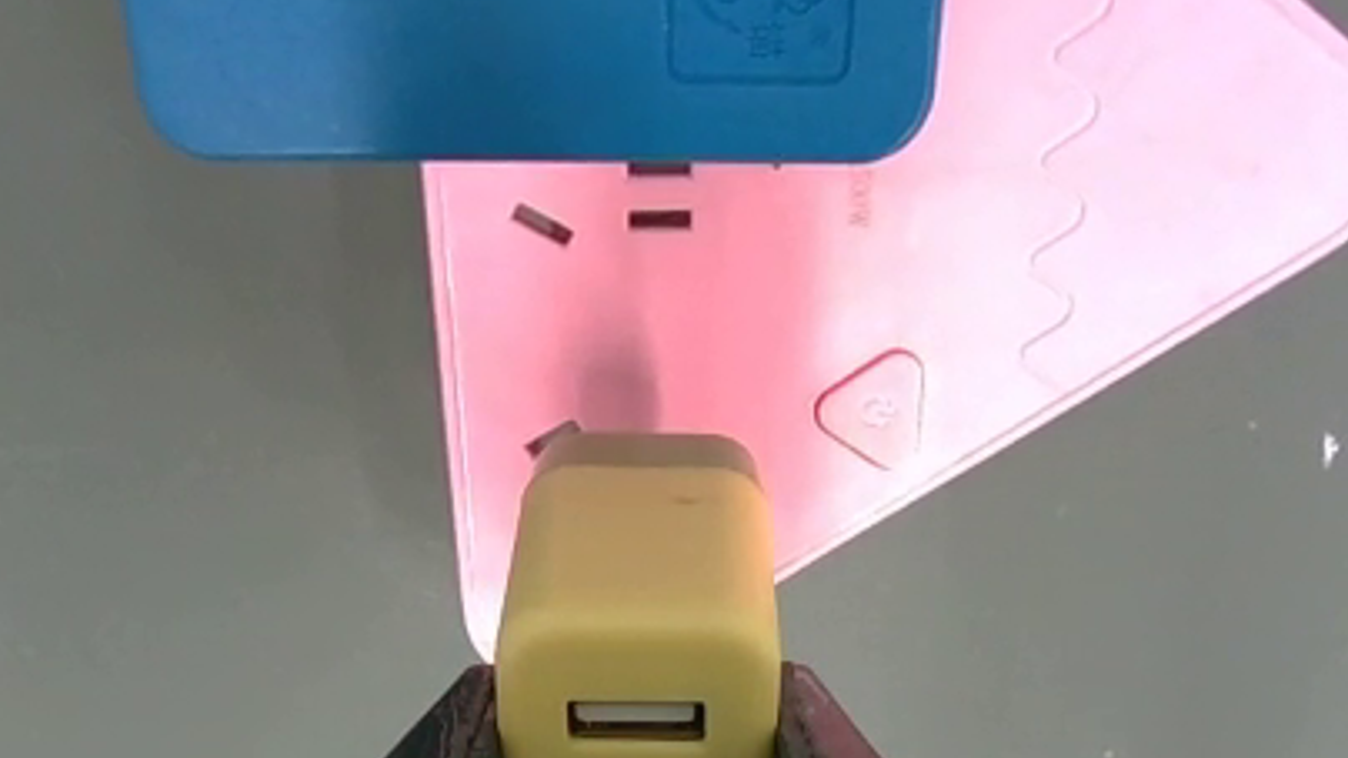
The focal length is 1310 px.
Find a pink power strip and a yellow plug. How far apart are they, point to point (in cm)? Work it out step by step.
Pink power strip: at (1152, 141), depth ≈ 14.9 cm
Yellow plug: at (638, 659), depth ≈ 11.9 cm
Difference across the image ≈ 8.2 cm
Depth difference = 14.9 − 11.9 = 3.0 cm
Total distance = √(difference across the image² + depth difference²) = √(8.2² + 3.0²) = 8.7 cm
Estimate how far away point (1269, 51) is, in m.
0.144
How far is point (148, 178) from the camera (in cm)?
17.7
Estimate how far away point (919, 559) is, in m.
0.225
